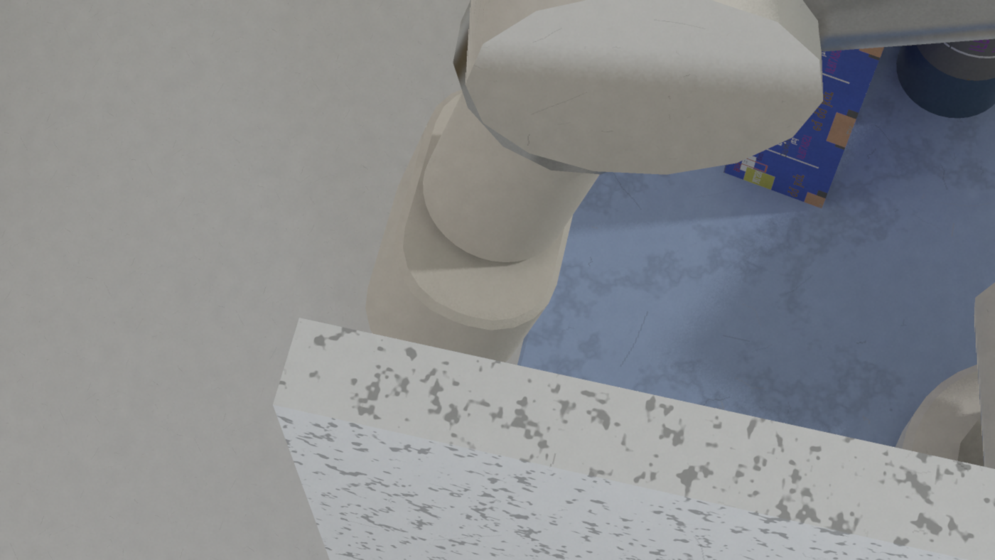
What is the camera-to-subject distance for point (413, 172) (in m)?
0.586

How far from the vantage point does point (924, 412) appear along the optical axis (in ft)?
2.677

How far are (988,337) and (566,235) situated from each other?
9.04 inches

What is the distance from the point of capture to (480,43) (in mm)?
426

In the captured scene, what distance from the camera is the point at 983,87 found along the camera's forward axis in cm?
89.1

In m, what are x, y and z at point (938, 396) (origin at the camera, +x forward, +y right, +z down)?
(0.819, 0.212, 0.056)

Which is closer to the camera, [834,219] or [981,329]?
[981,329]

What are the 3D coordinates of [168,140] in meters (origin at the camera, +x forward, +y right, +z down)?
(1.936, -0.373, -0.158)

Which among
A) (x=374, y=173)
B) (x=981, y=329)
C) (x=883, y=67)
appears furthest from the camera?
(x=374, y=173)

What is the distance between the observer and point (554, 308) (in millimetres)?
876

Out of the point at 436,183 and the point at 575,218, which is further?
the point at 575,218

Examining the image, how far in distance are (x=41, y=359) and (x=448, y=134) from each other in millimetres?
1370

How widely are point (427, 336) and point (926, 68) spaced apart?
0.422 meters

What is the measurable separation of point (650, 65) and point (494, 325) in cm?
16.0

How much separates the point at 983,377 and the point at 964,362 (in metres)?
0.144

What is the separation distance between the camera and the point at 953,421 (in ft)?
2.671

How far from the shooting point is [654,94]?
17.37 inches

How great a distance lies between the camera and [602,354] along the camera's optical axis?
2.841 feet

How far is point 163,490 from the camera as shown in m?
1.770

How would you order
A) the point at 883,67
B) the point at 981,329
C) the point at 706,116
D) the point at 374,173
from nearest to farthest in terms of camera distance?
the point at 706,116
the point at 981,329
the point at 883,67
the point at 374,173

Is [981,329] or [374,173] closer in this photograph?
[981,329]

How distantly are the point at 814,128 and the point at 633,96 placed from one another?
409 mm

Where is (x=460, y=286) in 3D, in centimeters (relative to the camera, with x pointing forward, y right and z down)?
(56.9, -1.2, 0.2)
